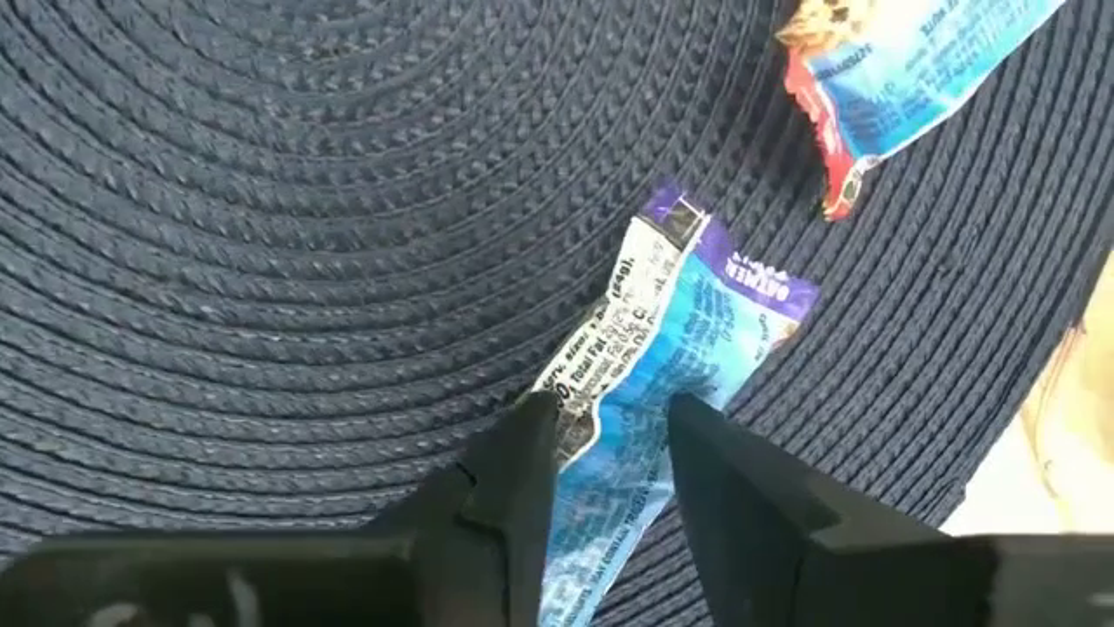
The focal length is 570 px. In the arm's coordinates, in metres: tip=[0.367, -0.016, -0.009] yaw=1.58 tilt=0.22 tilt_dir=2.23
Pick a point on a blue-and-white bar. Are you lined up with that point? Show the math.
Blue-and-white bar: pixel (671, 373)
Where the gripper would land: (613, 414)
Gap right in the picture ≈ 0.009 m
Gap up in the picture ≈ 0.010 m
Picture right, in the arm's axes = (cos(yaw), sin(yaw)) = (cos(1.58), sin(1.58)) = (-0.009, 1.000)
Picture up, in the arm's axes = (-sin(yaw), cos(yaw)) = (-1.000, -0.009)
Move = gap right × picture right + gap up × picture up = 0.009 × (-0.009, 1.000) + 0.010 × (-1.000, -0.009) = (-0.010, 0.009) m
Target = tip + move = (0.367, -0.016) + (-0.010, 0.009) = (0.357, -0.007) m
Distance to move = √((-0.010)² + 0.009²) = 0.013 m
Lined up (within 0.02 m)? 0.013 < 0.02, so yes
